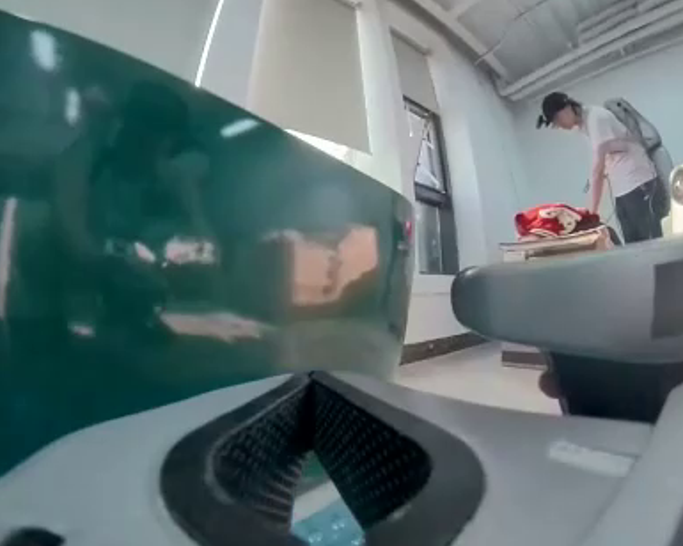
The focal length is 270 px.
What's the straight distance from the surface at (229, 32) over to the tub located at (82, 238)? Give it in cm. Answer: 129.6 cm
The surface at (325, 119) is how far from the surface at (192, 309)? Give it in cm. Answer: 136.9 cm
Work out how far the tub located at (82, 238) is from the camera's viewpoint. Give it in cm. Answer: 16.0 cm
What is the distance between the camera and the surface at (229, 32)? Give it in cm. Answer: 85.7 cm
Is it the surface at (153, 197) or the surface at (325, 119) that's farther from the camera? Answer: the surface at (325, 119)
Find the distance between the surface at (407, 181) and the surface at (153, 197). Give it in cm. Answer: 132.9 cm
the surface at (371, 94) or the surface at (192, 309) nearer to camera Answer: the surface at (192, 309)
